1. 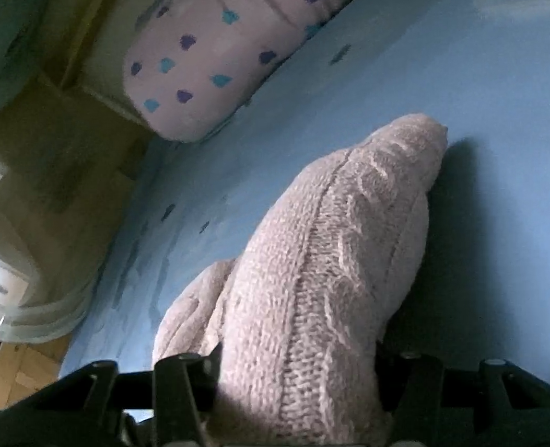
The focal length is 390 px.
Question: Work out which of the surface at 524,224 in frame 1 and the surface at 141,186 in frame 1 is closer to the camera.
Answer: surface at 524,224 in frame 1

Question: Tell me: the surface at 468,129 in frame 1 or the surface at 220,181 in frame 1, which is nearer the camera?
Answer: surface at 468,129 in frame 1

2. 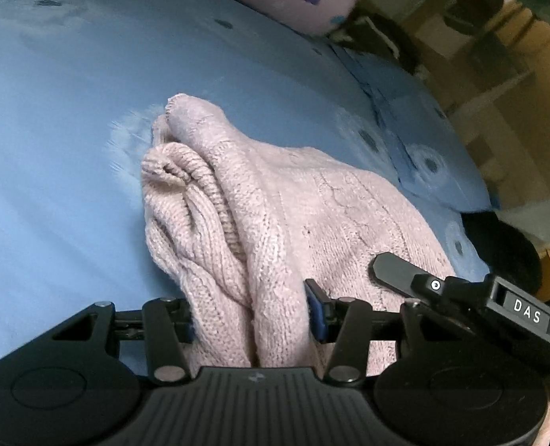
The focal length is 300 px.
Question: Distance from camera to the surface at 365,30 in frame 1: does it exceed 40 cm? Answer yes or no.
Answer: Yes.

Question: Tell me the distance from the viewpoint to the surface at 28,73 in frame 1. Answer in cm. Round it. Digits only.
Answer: 143

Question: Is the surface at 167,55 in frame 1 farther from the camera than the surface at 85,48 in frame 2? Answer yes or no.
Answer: Yes.

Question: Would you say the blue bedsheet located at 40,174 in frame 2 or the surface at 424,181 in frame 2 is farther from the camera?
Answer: surface at 424,181 in frame 2

